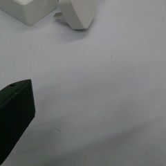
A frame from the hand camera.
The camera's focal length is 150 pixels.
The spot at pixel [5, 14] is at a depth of 6.7 inches.
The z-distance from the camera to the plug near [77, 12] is 5.5 inches.
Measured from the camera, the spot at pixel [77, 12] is 5.5 inches away.
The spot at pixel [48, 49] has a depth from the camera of 5.8 inches.
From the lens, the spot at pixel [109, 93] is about 5.0 inches away.
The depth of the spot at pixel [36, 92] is 5.0 inches.
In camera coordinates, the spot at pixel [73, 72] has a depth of 5.3 inches.
